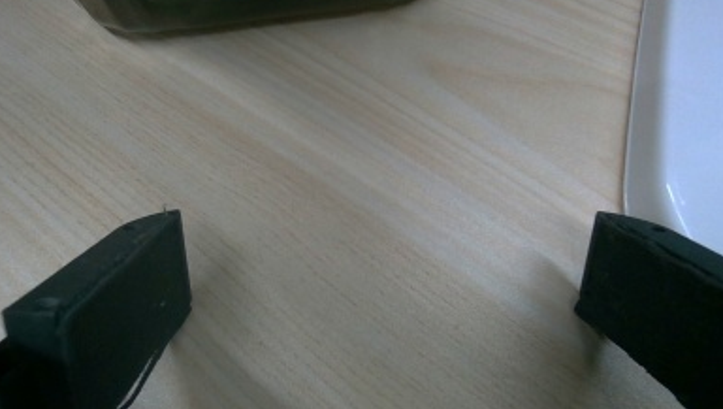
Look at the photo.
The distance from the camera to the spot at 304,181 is 11.0 cm.
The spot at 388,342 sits 9.3 cm from the camera.
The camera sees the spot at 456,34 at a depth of 13.6 cm.
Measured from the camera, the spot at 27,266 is 9.8 cm away.
